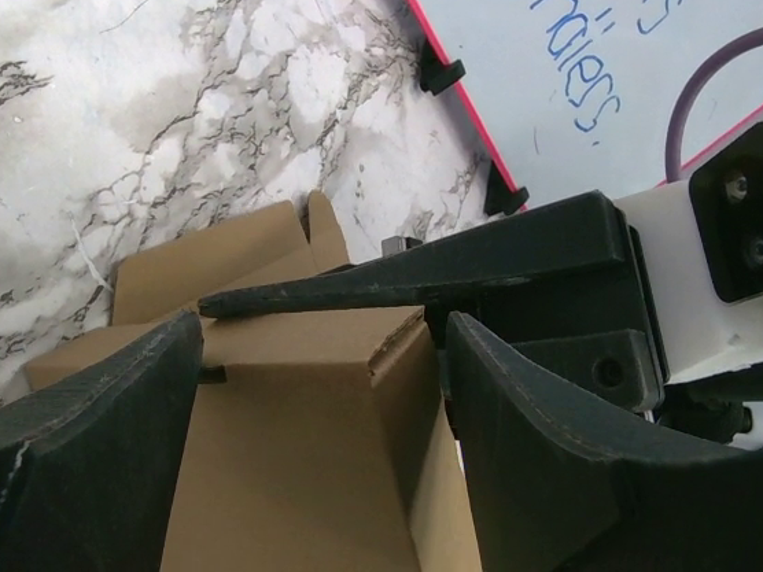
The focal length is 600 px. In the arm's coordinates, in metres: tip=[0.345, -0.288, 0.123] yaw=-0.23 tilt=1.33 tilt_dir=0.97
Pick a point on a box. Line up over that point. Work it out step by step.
Box: at (321, 483)
Where the gripper would land: (74, 348)
Gap right in the image ≈ -0.003 m
Gap up in the image ≈ -0.038 m
Image right, in the arm's axes = (cos(yaw), sin(yaw)) = (cos(-0.23), sin(-0.23)) = (0.974, -0.228)
Image up, in the arm's axes = (-sin(yaw), cos(yaw)) = (0.228, 0.974)
Move = gap right × image right + gap up × image up = -0.003 × (0.974, -0.228) + (-0.038) × (0.228, 0.974) = (-0.012, -0.036) m
Goal = tip + move = (0.345, -0.288) + (-0.012, -0.036) = (0.333, -0.324) m
Length of the move = √((-0.012)² + (-0.036)²) = 0.038 m
Lined up before moving (within 0.02 m)? 0.038 ≥ 0.02, so no
